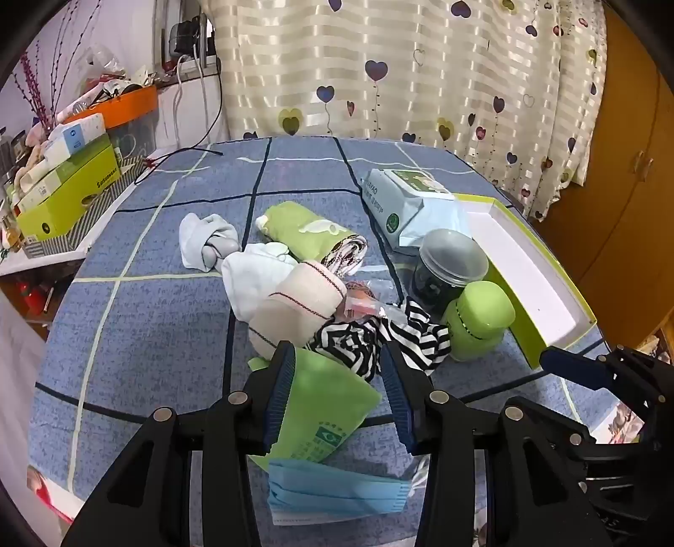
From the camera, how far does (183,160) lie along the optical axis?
0.471 meters

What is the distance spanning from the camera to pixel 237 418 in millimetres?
69

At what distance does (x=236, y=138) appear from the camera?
0.556 metres

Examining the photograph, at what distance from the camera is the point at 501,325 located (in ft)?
0.560

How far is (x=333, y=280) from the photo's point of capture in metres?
0.189

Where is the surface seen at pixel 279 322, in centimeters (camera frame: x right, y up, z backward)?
(-3.9, -2.8, -17.7)

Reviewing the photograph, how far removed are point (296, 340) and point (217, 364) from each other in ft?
0.247

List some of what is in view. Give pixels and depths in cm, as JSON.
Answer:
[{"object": "green tissue pack", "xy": [328, 403], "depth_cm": 16.7}, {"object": "rolled green towel", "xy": [303, 227], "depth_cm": 24.2}, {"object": "beige bandage roll", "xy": [303, 298], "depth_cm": 18.2}]

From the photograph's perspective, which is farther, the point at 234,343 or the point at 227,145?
the point at 227,145

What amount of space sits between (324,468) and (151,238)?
0.342 metres

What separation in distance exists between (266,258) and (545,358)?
0.229 metres

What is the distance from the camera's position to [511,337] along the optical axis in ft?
0.759

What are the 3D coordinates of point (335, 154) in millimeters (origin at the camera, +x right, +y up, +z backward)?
(0, 276, -511)

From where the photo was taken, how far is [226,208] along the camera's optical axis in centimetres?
33.9

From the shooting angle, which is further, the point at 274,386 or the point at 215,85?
the point at 215,85

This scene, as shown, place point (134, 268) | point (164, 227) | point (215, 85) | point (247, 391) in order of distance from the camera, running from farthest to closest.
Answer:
point (215, 85)
point (164, 227)
point (134, 268)
point (247, 391)

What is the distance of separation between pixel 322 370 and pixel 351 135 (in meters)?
0.674

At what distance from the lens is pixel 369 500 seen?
110 mm
